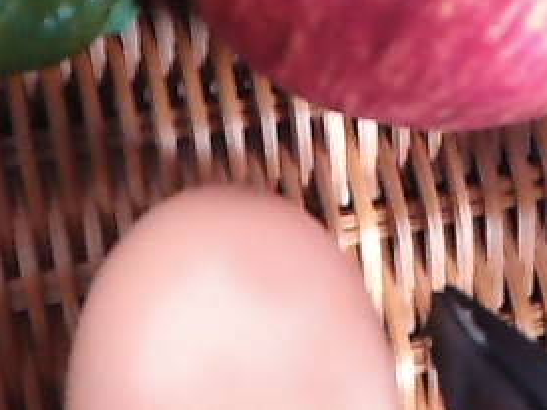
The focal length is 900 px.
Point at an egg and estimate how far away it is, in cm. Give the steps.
Location: (233, 405)
Opposite edges: (66, 383), (394, 383)
Size in pixels = 394 − 66 = 328 px
Actual size ≈ 4.0 cm
Depth = focal length × actual size ÷ size in pixels = 900 × 4.0 ÷ 328 = 11.0 cm
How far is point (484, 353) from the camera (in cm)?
10.5
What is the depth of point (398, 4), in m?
0.078
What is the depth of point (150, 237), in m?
0.112
